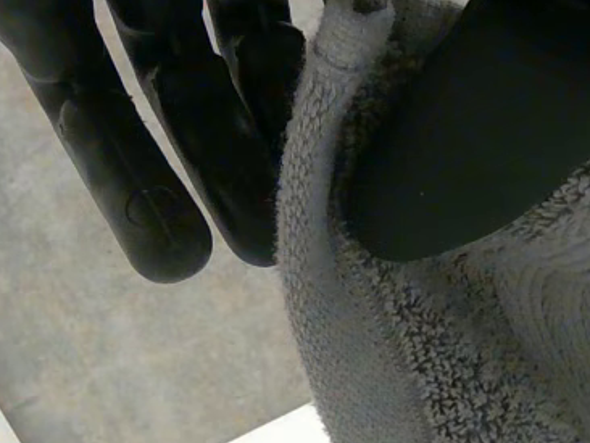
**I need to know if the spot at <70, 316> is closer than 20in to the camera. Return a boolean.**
False

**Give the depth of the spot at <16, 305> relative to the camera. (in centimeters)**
65.6cm.

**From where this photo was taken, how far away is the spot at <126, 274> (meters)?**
0.665m.

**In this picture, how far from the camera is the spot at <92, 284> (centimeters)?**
66.3cm.

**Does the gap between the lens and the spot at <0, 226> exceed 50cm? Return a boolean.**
True

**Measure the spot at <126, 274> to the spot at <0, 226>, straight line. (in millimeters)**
129mm.

